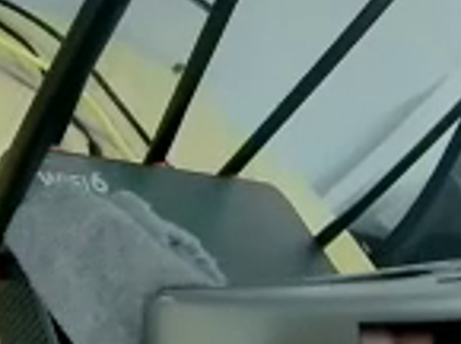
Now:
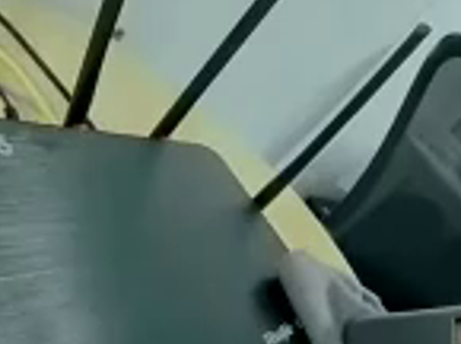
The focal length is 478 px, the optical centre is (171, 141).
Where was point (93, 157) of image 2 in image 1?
[173, 195]
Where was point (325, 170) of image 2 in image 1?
[376, 209]
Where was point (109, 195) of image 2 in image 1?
[187, 232]
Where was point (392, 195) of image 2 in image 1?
[433, 233]
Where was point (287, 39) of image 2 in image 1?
[338, 77]
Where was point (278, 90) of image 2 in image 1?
[326, 126]
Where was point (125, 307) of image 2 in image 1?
hidden
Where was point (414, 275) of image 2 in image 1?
hidden
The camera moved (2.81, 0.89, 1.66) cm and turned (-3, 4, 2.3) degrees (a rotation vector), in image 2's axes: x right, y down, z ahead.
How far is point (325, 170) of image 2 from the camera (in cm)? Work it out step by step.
Match in image 1: (376, 209)
Lens distortion: too large to triangulate
Estimated depth ≈ 110.6 cm
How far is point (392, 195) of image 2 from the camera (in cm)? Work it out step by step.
Match in image 1: (433, 233)
Lens distortion: too large to triangulate
Estimated depth ≈ 88.5 cm
